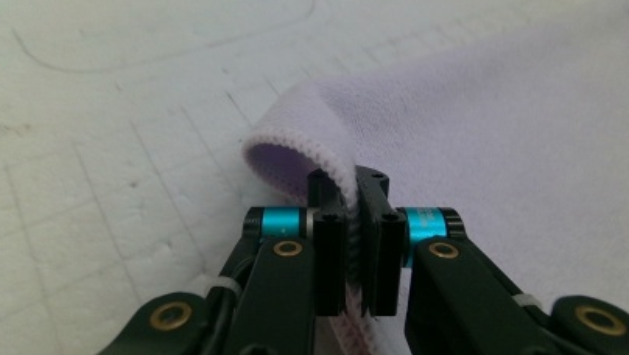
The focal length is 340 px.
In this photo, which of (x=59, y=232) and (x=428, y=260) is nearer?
(x=428, y=260)

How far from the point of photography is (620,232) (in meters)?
0.14

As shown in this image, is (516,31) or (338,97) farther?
(516,31)

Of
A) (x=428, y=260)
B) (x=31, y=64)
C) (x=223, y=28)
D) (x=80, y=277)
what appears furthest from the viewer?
(x=223, y=28)

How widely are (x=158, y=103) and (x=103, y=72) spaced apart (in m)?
0.03

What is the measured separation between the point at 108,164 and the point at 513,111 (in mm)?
185

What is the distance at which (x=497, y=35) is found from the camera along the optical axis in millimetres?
206

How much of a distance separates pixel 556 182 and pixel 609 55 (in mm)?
141

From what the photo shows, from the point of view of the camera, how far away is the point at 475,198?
0.13 m

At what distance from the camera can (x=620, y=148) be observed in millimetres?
174

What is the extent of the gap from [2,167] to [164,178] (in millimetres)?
50

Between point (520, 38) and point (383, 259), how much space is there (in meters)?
0.20

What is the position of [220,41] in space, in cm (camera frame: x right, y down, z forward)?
(-4.5, -6.5, 16.1)

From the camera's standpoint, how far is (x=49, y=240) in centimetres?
9.9

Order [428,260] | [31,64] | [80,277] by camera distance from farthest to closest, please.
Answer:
[31,64]
[80,277]
[428,260]

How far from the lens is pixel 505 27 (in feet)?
0.73

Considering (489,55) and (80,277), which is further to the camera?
(489,55)

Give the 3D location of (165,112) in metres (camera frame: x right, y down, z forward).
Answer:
(-0.059, -0.025, 0.132)

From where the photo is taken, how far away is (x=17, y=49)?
0.446 ft

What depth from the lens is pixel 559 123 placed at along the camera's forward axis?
0.579 feet

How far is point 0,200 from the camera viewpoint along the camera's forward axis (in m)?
0.10

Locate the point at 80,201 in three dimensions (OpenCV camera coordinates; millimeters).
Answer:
(-75, 8, 107)

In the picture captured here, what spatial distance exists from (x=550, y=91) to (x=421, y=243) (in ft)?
0.57
